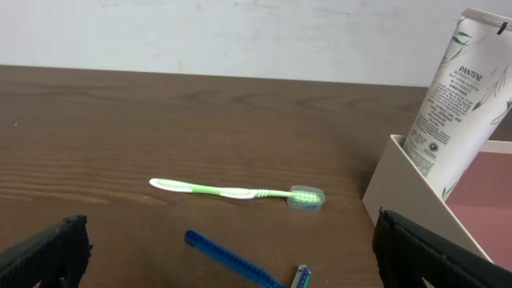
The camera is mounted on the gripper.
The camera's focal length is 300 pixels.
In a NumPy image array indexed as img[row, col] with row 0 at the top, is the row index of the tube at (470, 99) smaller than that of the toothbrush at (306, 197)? Yes
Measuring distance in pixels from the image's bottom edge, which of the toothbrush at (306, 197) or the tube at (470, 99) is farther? The tube
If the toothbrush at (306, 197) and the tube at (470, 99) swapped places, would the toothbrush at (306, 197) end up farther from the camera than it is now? No
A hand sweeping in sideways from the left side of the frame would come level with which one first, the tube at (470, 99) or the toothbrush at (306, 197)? The toothbrush
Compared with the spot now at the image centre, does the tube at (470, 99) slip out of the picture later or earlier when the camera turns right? Later
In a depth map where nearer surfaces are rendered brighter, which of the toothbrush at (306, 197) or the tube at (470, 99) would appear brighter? The tube
